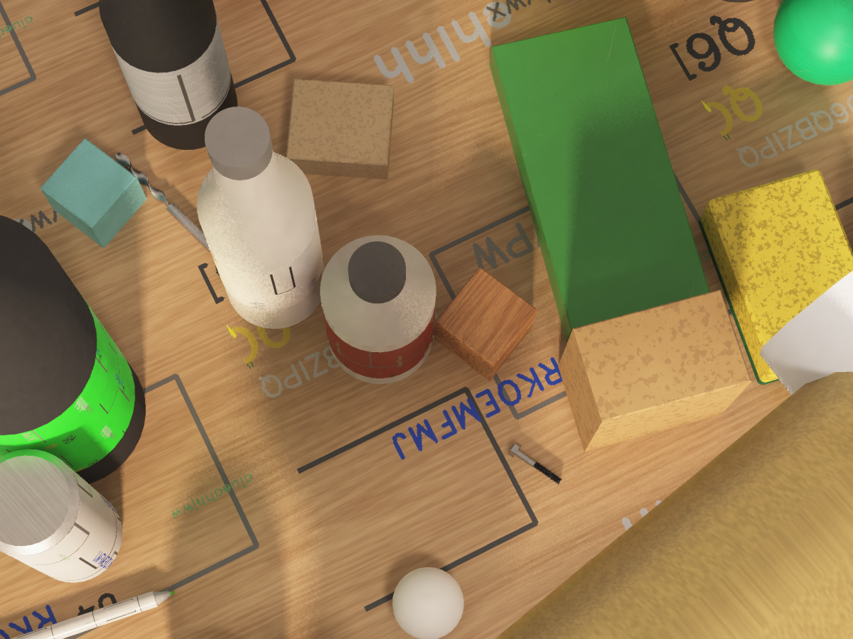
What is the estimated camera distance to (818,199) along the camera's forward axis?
3.095 feet

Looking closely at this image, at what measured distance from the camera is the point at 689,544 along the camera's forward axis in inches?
18.92

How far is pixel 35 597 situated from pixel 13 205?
23.6 cm

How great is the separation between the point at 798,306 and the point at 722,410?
2.92 inches

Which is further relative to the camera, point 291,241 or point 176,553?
point 176,553

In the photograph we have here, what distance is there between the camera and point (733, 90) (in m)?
1.001

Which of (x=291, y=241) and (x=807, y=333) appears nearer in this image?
(x=807, y=333)

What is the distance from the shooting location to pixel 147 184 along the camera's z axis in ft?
3.193

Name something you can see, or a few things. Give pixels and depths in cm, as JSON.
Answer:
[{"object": "cube", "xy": [484, 324], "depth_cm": 91.6}, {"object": "block", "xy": [94, 192], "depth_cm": 93.5}]

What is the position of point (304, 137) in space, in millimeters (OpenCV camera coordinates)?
(-73, -109, 961)

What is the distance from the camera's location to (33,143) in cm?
98.5

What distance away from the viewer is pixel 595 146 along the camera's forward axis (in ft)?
3.147

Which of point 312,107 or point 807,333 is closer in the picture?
point 807,333

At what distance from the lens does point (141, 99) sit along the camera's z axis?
0.923m

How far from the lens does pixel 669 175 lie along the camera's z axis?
955 millimetres

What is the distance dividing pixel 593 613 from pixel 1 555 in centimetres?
53.7

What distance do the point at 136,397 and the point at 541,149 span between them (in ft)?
0.911

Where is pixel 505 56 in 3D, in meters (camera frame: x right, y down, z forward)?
(0.047, -0.159, 0.974)
